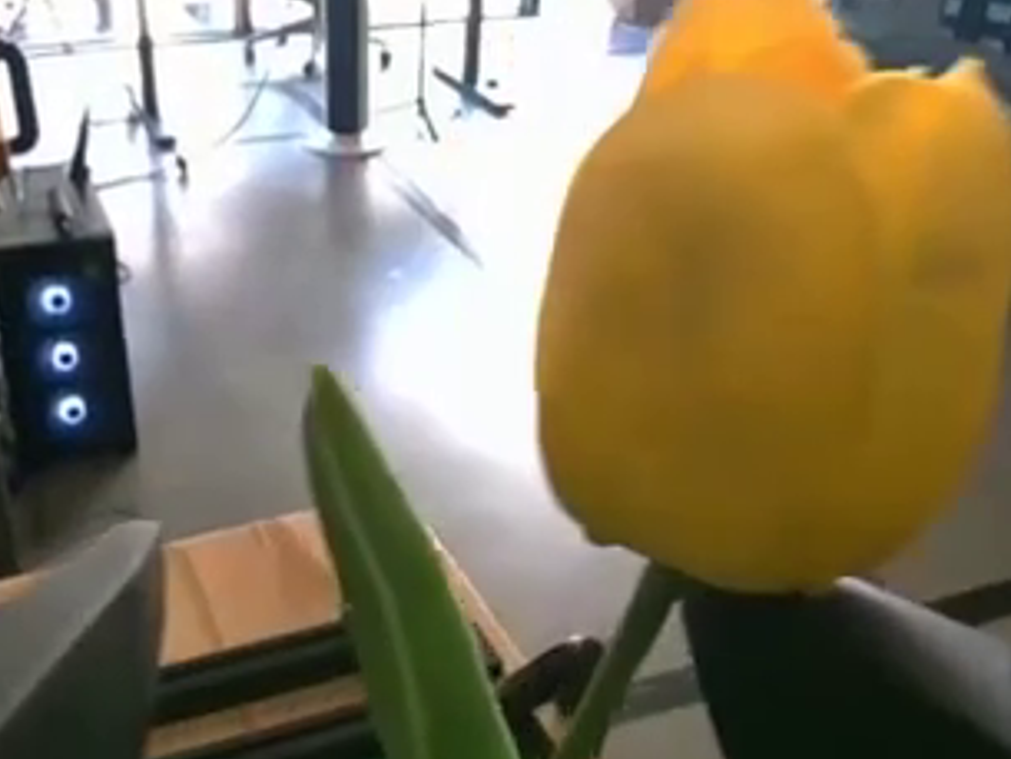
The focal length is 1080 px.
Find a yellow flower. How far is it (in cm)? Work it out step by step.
Position in the image: (793, 217)
Edges: (681, 568), (867, 72)
Apparent size = sqrt((867 - 681)^2 + (568 - 72)^2) = 530 px
True size: about 4.1 cm
Distance from the camera = focal length * true size / apparent size = 1080 * 4.1 / 530 = 8.4 cm
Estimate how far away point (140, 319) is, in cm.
263.4
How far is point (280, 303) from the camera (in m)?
2.744
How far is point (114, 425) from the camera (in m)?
2.097
